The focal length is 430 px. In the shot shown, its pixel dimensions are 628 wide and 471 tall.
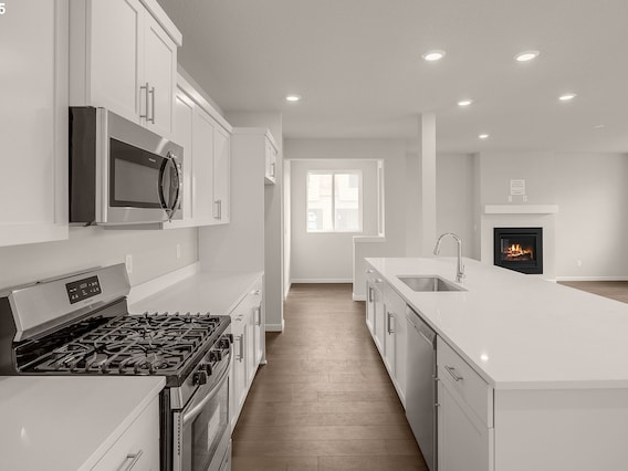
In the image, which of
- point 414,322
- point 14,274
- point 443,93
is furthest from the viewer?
point 443,93

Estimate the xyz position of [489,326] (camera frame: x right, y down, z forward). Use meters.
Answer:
(0.76, 0.40, 1.87)

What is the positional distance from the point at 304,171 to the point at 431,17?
613 centimetres

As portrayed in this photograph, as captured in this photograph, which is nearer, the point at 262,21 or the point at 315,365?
the point at 262,21

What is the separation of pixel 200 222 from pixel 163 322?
104 cm

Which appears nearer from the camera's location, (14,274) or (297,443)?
(14,274)

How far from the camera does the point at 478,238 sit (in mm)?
8481

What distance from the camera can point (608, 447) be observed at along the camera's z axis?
133 centimetres

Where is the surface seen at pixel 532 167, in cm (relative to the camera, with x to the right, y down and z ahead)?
(430, -134, 844)

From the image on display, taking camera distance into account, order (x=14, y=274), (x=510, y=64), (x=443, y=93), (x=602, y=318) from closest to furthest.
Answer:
(x=14, y=274) → (x=602, y=318) → (x=510, y=64) → (x=443, y=93)

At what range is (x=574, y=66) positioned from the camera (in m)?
3.69

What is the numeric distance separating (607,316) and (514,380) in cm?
109

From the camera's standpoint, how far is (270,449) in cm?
248

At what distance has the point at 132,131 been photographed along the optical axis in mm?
1548

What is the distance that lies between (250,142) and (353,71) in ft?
3.62

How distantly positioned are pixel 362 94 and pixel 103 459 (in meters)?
4.16

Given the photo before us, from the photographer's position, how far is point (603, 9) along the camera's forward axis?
2.66 meters

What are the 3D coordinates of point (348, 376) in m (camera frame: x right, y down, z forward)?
(0.29, 1.19, 3.59)

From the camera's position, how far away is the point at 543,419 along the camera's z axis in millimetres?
1328

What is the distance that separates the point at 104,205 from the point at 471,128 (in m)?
5.95

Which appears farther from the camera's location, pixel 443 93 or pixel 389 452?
pixel 443 93

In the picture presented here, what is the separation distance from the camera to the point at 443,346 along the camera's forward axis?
1.82 m

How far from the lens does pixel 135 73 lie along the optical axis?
1661 millimetres
